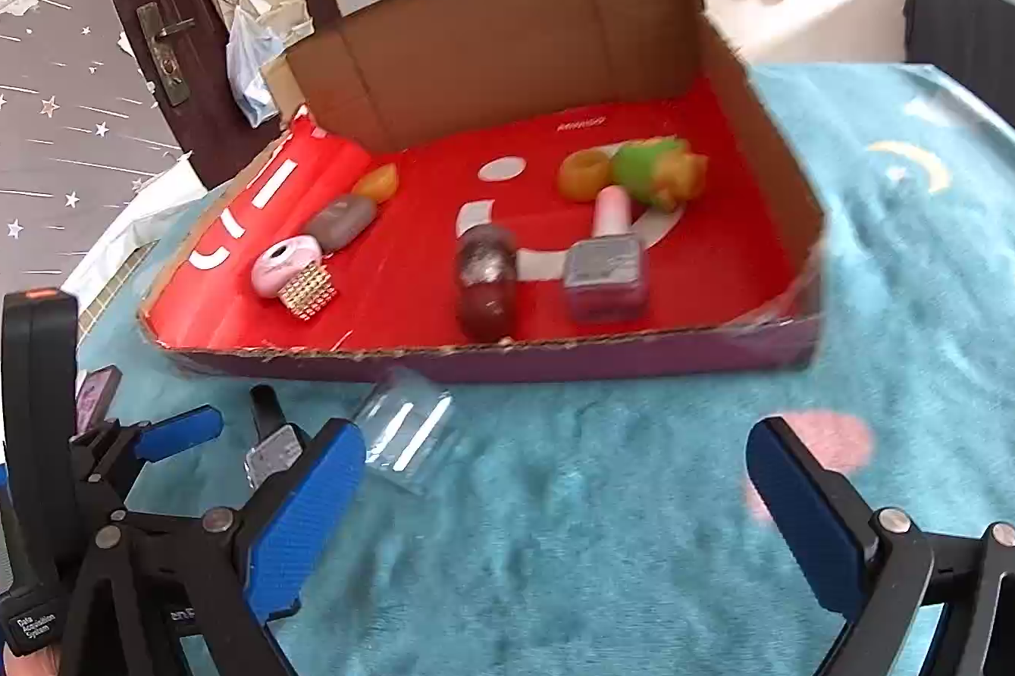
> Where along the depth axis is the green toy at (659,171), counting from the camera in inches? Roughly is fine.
9
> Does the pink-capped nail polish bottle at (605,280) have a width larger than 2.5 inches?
no
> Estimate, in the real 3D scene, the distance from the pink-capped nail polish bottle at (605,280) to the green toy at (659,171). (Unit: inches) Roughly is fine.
3
